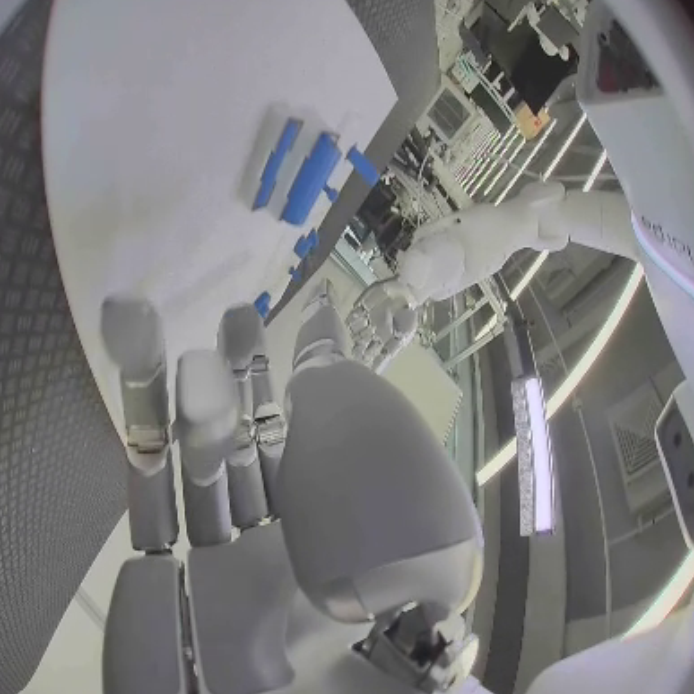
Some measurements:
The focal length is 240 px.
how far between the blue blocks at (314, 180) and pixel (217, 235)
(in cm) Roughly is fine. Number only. 7
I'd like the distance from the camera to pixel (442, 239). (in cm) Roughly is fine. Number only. 39
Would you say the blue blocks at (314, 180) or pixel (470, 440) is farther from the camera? pixel (470, 440)
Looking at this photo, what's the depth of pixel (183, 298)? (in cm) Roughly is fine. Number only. 15
